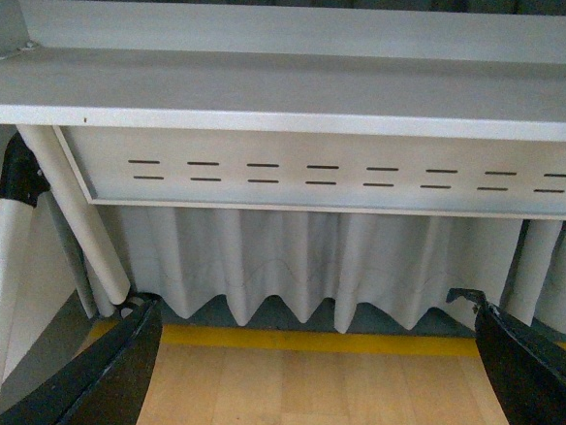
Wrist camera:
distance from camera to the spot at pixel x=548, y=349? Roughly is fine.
8 cm
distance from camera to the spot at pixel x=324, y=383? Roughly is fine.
73 cm
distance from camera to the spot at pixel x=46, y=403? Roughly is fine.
6 cm
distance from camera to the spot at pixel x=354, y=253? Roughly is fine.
72 cm
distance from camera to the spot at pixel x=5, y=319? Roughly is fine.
48 cm
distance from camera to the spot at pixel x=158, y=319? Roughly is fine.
10 cm
